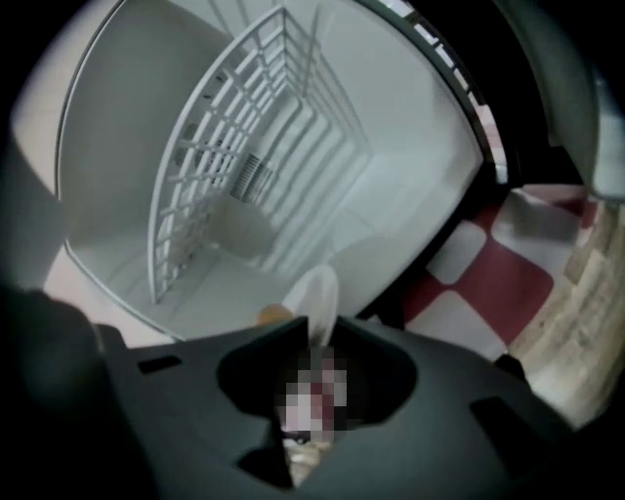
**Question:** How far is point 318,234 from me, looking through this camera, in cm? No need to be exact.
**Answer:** 31 cm

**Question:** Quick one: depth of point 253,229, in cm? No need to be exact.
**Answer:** 30 cm

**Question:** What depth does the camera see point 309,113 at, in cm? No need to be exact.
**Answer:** 21 cm

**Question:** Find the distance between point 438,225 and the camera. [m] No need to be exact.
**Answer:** 0.11 m

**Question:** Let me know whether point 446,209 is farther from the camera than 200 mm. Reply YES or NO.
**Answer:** NO

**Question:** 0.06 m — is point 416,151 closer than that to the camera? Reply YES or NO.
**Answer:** NO

